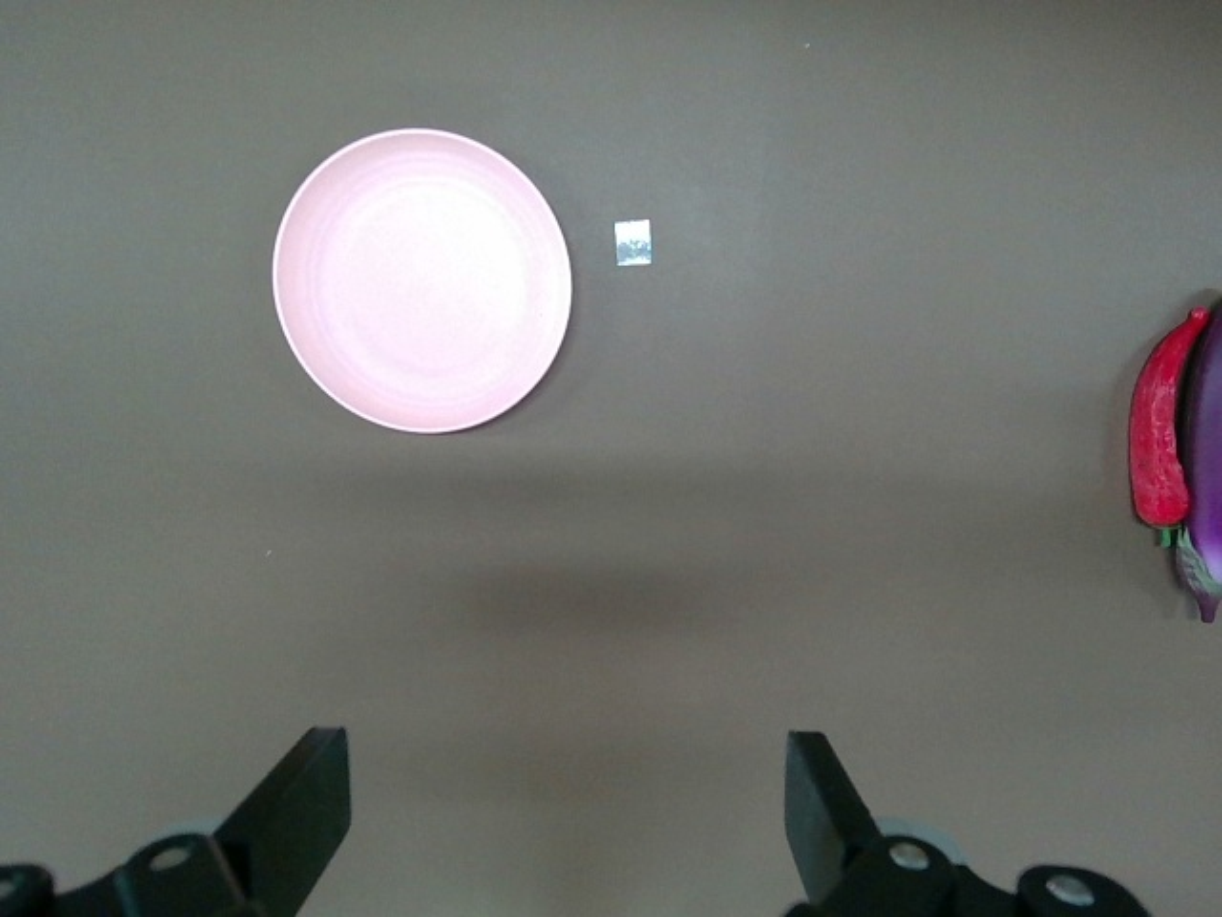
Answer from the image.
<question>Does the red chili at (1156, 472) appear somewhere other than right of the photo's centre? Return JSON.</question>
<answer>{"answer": "no"}</answer>
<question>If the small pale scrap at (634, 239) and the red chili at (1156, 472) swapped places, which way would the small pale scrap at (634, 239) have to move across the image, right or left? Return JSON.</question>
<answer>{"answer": "right"}</answer>
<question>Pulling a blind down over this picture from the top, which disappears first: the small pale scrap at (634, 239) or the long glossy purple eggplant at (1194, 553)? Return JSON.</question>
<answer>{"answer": "the small pale scrap"}</answer>
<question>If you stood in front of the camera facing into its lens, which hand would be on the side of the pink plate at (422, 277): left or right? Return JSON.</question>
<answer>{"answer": "right"}</answer>
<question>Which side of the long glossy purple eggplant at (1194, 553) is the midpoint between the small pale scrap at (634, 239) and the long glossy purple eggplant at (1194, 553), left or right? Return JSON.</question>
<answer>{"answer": "left"}</answer>
